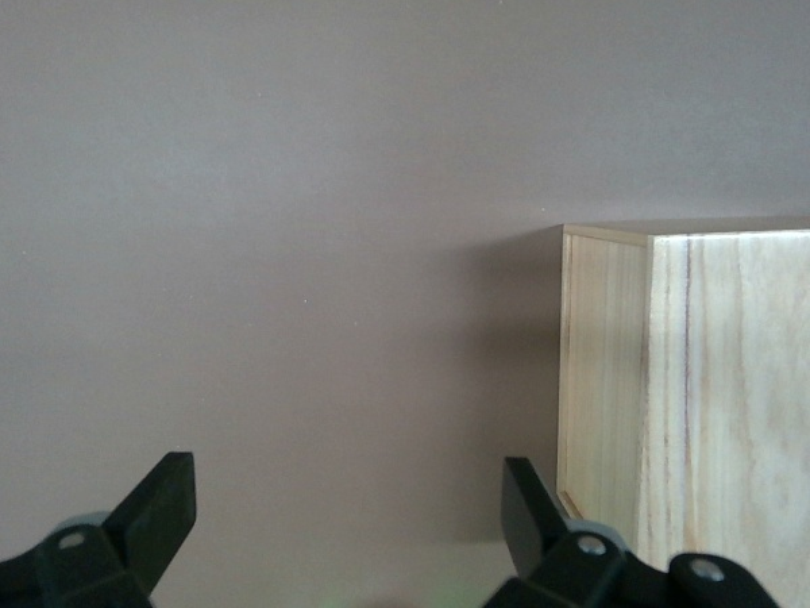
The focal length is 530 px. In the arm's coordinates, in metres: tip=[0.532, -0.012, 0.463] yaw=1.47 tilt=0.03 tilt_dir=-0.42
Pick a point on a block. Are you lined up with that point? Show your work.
Block: pixel (685, 392)
Where the gripper would land: (378, 294)
Error right in the picture ≈ 0.253 m
Error up in the picture ≈ -0.059 m
Picture right, in the arm's axes = (cos(yaw), sin(yaw)) = (cos(1.47), sin(1.47)) = (0.101, 0.995)
Picture up, in the arm's axes = (-sin(yaw), cos(yaw)) = (-0.995, 0.101)
Move = error right × picture right + error up × picture up = 0.253 × (0.101, 0.995) + (-0.059) × (-0.995, 0.101) = (0.084, 0.246) m
Goal = tip + move = (0.532, -0.012) + (0.084, 0.246) = (0.616, 0.234) m
Length of the move = √(0.084² + 0.246²) = 0.260 m
Lined up (within 0.02 m)? 0.260 ≥ 0.02, so no
